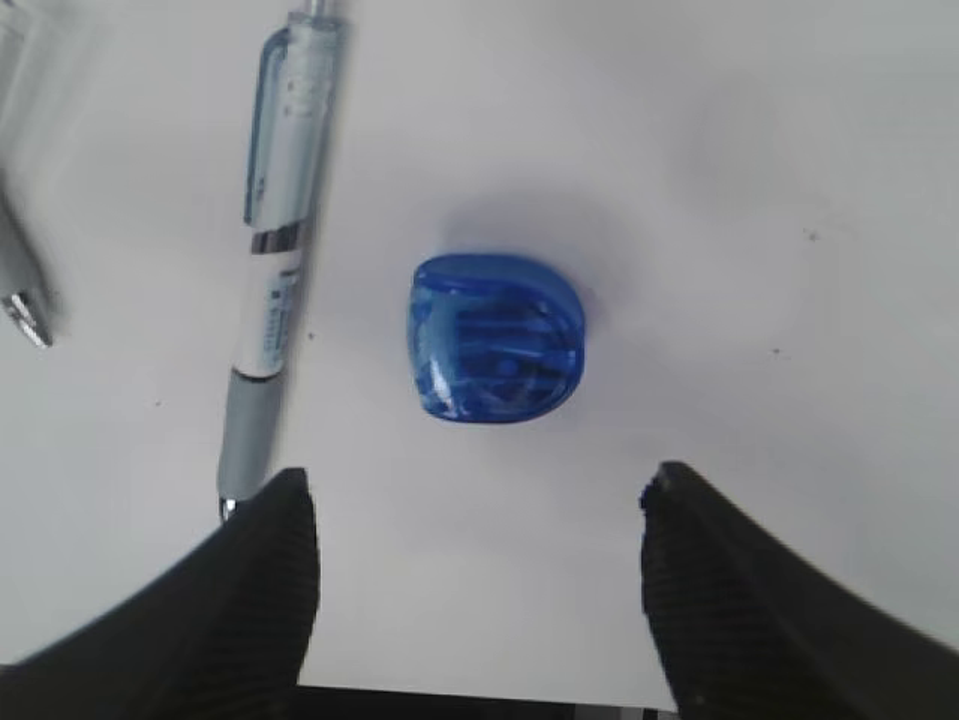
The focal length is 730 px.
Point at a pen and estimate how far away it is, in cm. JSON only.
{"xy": [297, 63], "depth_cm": 15.0}
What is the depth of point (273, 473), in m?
0.204
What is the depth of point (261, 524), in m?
0.096
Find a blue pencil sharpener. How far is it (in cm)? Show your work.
Pixel: (498, 323)
Edge pixels: (408, 339), (583, 339)
Span in the image = 583 - 408 = 175 px
Real span ≈ 3.9 cm
Distance = focal length × real span / span in the image = 730 × 3.9 / 175 = 16.3 cm
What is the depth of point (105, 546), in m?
0.227
